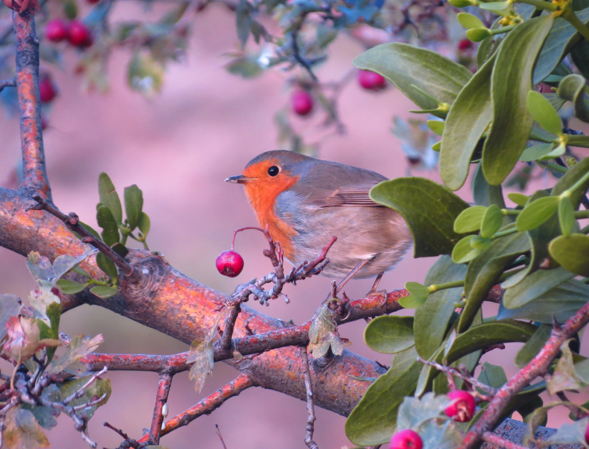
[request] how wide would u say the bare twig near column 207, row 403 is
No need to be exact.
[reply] 7 millimetres
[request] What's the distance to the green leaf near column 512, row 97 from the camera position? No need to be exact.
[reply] 332 millimetres
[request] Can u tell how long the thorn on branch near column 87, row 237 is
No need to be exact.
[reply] 60 millimetres
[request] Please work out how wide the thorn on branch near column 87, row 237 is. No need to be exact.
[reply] 5 millimetres
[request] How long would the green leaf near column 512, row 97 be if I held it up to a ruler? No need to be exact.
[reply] 62 millimetres
